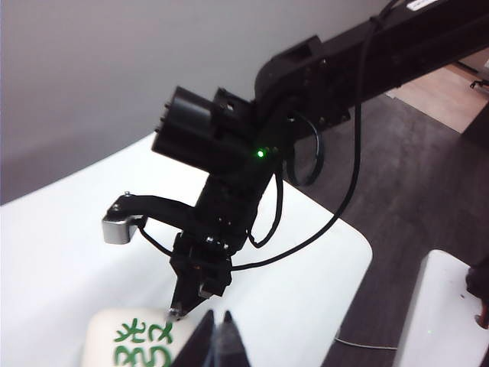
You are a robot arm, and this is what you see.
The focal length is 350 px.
the block near (130, 342) offset from gripper (L/R) (centimeters; positive means right) = -12.3
gripper line to the block near (130, 342), vertical (wrist cam) (centimeters; count down as positive) = +25.4
remaining stroke from the jaw tips to the block near (130, 342) (centimeters) = 18.2
